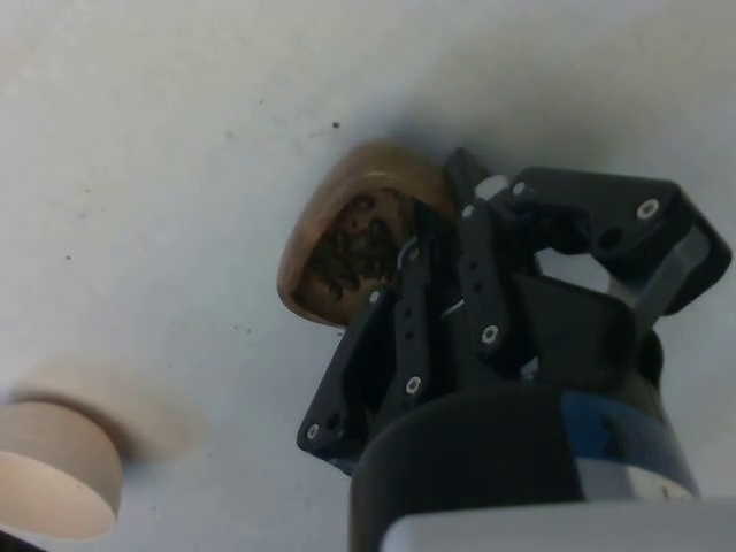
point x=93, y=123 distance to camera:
303 mm.
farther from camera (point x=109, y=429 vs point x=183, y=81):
Point x=109, y=429.
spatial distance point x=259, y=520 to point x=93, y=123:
364 mm.
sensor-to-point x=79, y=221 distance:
346 mm.
